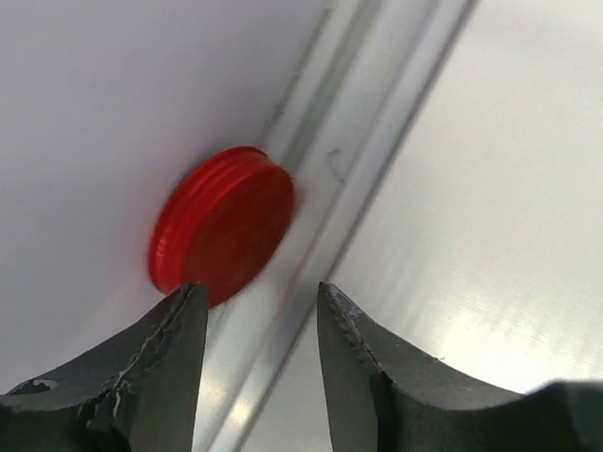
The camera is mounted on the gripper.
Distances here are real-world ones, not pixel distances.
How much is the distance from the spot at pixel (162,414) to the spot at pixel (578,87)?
14.4 centimetres
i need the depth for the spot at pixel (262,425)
16.2 centimetres
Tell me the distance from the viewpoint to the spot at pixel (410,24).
18.3 centimetres
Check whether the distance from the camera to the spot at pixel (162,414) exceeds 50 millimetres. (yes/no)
yes
